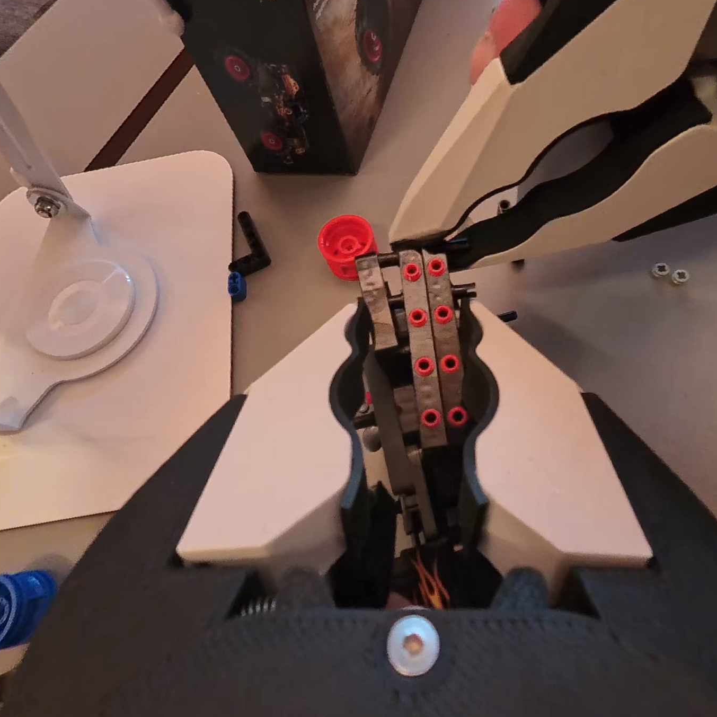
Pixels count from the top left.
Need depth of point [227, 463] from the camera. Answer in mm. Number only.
81
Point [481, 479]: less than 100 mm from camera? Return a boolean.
True
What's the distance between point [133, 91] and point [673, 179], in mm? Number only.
384
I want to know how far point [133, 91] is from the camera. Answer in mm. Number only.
350
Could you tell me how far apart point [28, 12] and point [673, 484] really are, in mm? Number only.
2623
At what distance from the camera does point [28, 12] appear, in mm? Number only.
1862
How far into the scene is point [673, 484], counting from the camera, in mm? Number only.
66
